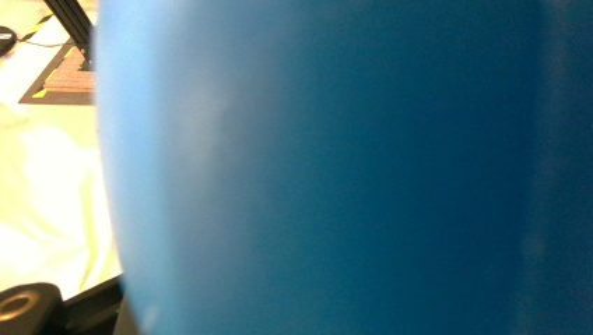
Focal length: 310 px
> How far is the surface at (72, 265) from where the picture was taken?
about 11.2in
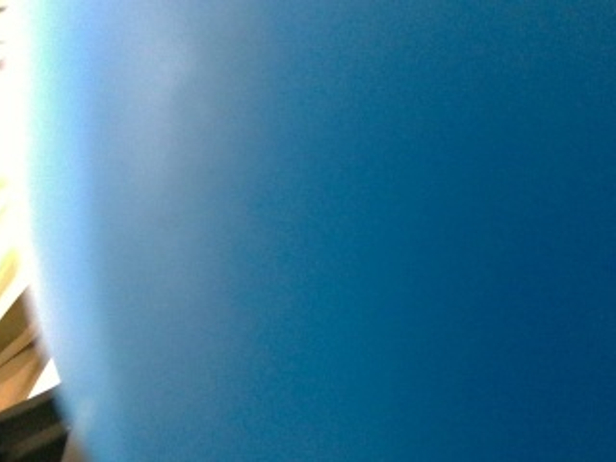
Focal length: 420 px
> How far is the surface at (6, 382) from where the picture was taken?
about 10.9in
